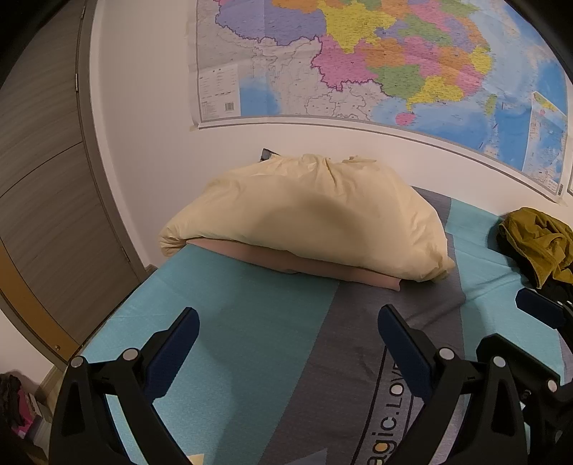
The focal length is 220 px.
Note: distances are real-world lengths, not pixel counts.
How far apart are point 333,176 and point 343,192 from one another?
0.102 ft

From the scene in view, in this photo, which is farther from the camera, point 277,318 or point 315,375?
point 277,318

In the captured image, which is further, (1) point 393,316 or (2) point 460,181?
(2) point 460,181

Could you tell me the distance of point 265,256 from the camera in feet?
0.903

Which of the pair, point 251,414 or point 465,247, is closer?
point 251,414

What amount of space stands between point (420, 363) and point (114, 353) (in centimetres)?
27.1

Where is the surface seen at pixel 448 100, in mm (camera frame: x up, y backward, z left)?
(256, -248, -288)

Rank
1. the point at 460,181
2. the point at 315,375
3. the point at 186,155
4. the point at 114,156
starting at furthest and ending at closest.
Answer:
the point at 114,156
the point at 186,155
the point at 460,181
the point at 315,375

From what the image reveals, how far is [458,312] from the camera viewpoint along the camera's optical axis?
0.197 m

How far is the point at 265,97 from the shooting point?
39.8 cm

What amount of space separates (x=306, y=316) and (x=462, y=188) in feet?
1.273

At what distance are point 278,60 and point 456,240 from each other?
1.606ft

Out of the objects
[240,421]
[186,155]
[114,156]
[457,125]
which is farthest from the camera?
[114,156]

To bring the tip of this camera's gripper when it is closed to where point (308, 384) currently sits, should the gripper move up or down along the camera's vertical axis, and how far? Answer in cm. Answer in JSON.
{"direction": "down", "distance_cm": 8.5}

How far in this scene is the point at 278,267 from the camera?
0.885 ft

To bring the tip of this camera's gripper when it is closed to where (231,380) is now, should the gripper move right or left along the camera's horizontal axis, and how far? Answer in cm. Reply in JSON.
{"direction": "left", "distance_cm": 4.8}

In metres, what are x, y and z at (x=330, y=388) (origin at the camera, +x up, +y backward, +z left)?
(-0.122, -0.156, -0.037)

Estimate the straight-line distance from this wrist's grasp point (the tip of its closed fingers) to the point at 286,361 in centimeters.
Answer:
8.8

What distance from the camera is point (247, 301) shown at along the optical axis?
0.238m

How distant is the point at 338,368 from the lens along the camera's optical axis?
17.2 centimetres

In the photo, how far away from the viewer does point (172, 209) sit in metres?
0.759

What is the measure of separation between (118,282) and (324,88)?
1.378m

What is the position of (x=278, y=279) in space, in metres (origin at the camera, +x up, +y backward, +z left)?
(-0.042, -0.265, 0.011)

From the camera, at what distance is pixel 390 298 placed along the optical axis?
229 mm

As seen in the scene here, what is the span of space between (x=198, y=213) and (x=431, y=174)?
419mm

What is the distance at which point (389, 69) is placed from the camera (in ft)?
0.881

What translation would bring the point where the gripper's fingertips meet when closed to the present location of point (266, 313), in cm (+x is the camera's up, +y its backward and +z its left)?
(-3.8, -9.6, 2.2)
